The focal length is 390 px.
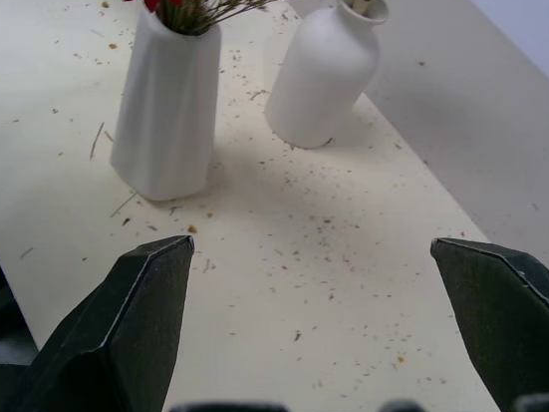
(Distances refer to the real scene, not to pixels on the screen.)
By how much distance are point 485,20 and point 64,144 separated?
0.72 meters

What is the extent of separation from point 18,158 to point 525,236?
20.01 inches

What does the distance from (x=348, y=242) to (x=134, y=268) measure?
0.30m

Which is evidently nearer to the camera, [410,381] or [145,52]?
[145,52]

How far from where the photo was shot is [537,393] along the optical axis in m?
0.07

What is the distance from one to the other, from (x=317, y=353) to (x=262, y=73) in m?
0.30

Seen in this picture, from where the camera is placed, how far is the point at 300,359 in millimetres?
291

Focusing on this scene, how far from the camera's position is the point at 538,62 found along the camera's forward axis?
25.40 inches

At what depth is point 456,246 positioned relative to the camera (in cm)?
9.3

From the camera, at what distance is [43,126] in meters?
0.32

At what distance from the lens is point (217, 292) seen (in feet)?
0.97

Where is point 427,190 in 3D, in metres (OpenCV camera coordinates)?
(0.170, -0.018, 0.431)

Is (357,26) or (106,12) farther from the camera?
(106,12)

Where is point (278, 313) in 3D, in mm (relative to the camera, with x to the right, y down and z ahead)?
(3, 83, 303)

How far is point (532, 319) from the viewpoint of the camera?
2.65 inches

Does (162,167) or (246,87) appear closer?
(162,167)

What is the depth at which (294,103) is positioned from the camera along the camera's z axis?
0.36 metres

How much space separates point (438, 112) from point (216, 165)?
0.32 metres

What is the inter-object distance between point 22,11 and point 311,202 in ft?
1.05

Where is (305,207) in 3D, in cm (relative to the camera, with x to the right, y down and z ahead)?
(2.9, 0.2, 36.4)

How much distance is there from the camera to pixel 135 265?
7.5 cm

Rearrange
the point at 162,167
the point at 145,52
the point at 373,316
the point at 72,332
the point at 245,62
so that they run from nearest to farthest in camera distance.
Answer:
the point at 72,332 → the point at 145,52 → the point at 162,167 → the point at 373,316 → the point at 245,62

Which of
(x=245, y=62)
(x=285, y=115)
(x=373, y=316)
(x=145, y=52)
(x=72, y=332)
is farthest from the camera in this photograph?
(x=245, y=62)
